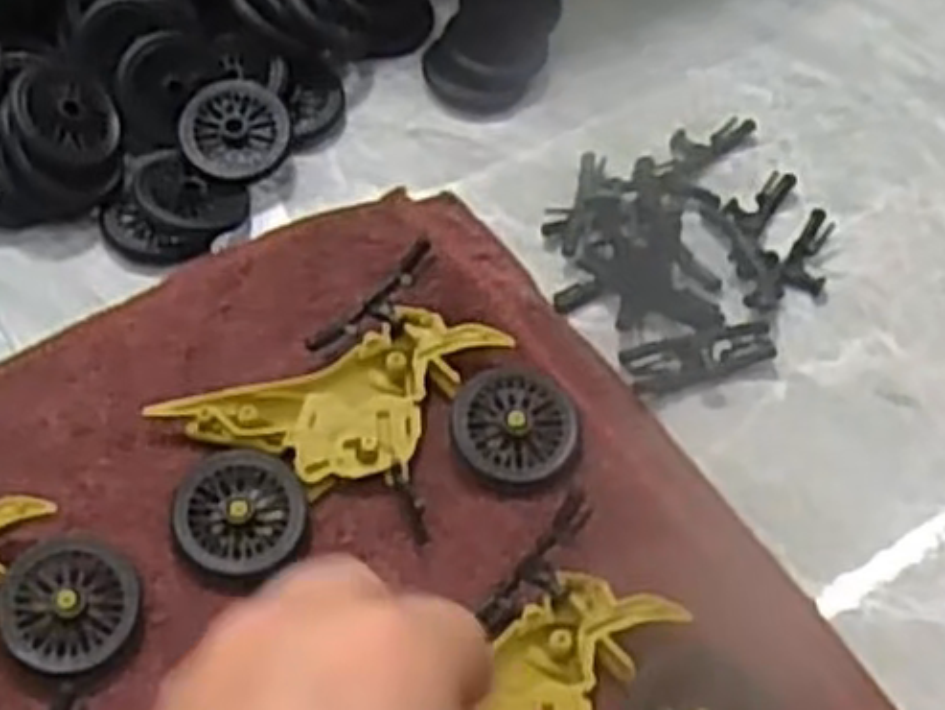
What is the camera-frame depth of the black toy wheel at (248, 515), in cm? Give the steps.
Opposite edges: (169, 515), (309, 515)
Real span parallel to the image plane ≈ 4.0 cm
Apparent span = 309 - 169 = 140 px
Focal length ≈ 1350 px
Distance = focal length × real span / apparent span = 1350 × 4.0 / 140 = 38.6 cm
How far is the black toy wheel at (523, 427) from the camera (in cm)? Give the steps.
Opposite edges: (450, 425), (580, 425)
Real span parallel to the image plane ≈ 3.9 cm
Apparent span = 580 - 450 = 130 px
Distance = focal length × real span / apparent span = 1350 × 3.9 / 130 = 40.5 cm
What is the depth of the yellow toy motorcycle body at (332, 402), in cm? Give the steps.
Opposite edges: (142, 414), (513, 339)
Real span parallel to the image plane ≈ 11.2 cm
Apparent span = √((513 - 142)² + (414 - 339)²) = 379 px
Distance = focal length × real span / apparent span = 1350 × 11.2 / 379 = 39.9 cm
